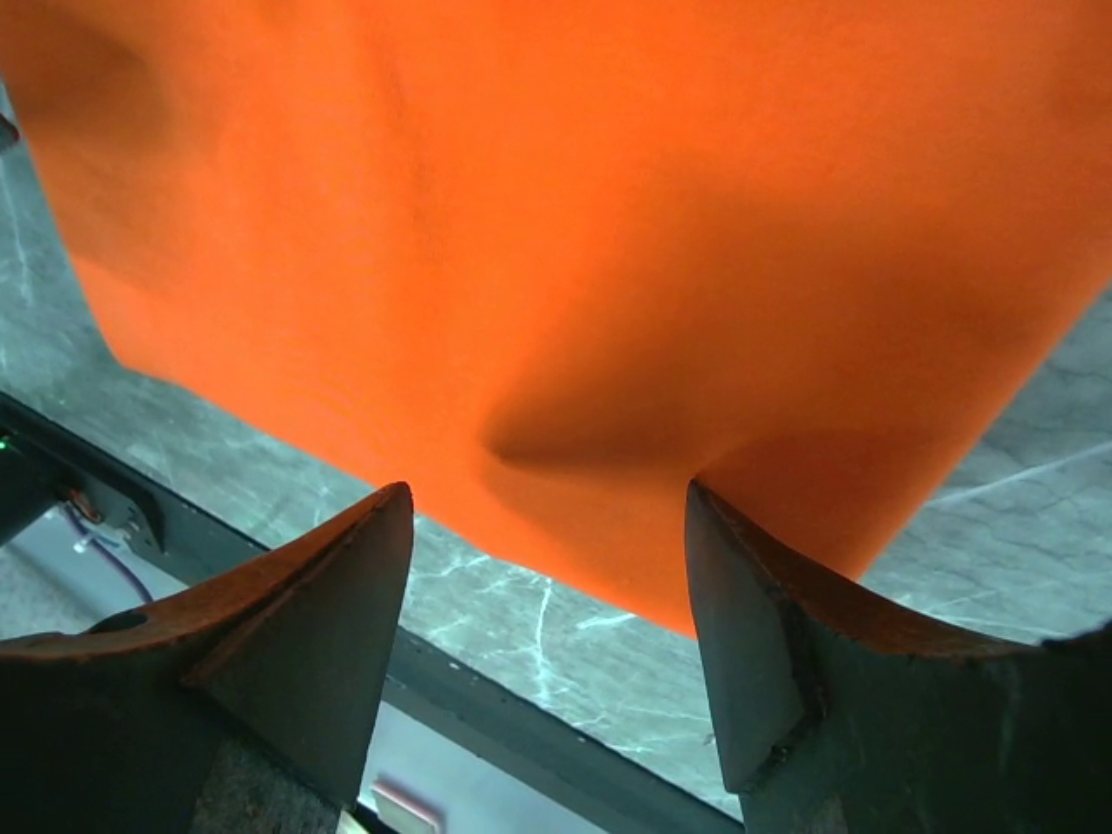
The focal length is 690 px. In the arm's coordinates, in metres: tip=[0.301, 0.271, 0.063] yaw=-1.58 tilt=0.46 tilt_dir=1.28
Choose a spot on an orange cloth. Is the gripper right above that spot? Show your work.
Orange cloth: pixel (539, 261)
Spot straight below the gripper: (569, 462)
Gap right in the image ≈ -0.010 m
Gap up in the image ≈ 0.045 m
Image right, in the arm's axes = (cos(yaw), sin(yaw)) = (cos(-1.58), sin(-1.58)) = (-0.009, -1.000)
Image up, in the arm's axes = (-sin(yaw), cos(yaw)) = (1.000, -0.009)
Move = gap right × image right + gap up × image up = -0.010 × (-0.009, -1.000) + 0.045 × (1.000, -0.009) = (0.045, 0.010) m
New position = tip + move = (0.301, 0.271) + (0.045, 0.010) = (0.346, 0.281) m
Length of the move = √(0.045² + 0.010²) = 0.046 m
Lined up (within 0.02 m)? 0.046 ≥ 0.02, so no
